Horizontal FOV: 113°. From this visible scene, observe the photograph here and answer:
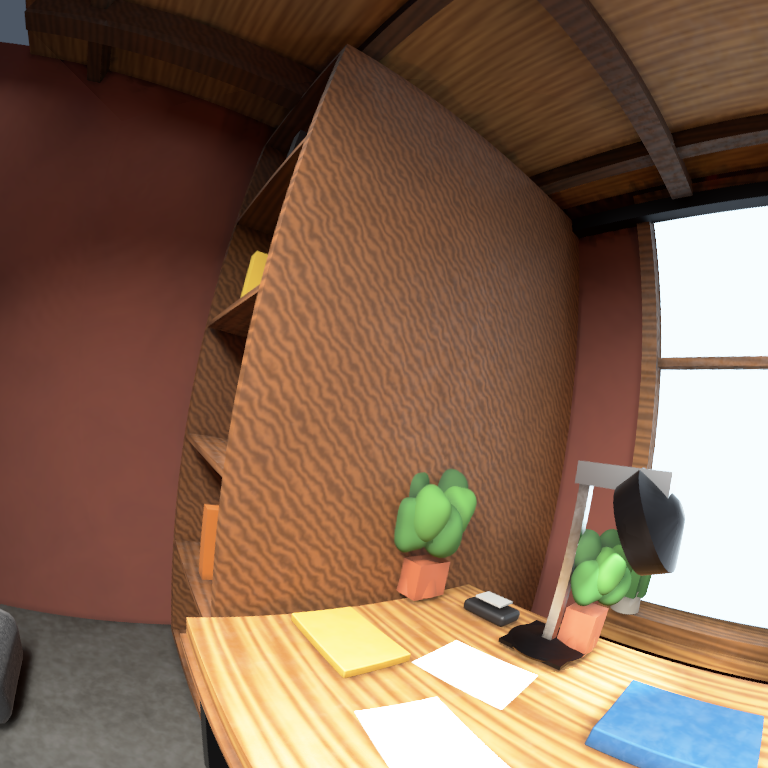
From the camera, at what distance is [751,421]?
4.380 ft

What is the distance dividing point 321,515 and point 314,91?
6.174 ft

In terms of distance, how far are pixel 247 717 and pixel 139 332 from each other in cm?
180.4

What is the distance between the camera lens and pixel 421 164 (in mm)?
1446

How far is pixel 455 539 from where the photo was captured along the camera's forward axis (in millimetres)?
1302

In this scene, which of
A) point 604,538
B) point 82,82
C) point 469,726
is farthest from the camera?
point 82,82

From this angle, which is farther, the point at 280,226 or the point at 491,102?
the point at 491,102

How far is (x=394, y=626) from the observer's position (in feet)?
3.627

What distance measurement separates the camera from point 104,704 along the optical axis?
0.924 meters

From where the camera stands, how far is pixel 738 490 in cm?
132.3

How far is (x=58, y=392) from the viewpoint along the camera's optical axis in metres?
1.467

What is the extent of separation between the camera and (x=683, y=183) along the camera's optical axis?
1498 millimetres

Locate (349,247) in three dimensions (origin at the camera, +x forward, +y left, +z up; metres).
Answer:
(1.252, 0.116, 0.460)

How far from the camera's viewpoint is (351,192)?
1251 millimetres

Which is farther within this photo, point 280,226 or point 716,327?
point 716,327

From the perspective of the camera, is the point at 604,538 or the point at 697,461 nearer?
the point at 604,538

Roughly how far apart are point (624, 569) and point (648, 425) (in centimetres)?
113.4

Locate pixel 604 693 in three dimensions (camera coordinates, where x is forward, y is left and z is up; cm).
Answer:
(70.1, -60.4, -84.7)

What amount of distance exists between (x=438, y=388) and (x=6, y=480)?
7.191ft

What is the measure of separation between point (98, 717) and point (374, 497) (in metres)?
1.541

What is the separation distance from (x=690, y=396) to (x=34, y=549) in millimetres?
3606

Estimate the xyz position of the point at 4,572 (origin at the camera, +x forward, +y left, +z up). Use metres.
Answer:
(1.184, 2.034, -1.010)

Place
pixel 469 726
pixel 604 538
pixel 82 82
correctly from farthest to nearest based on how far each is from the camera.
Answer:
pixel 82 82, pixel 604 538, pixel 469 726
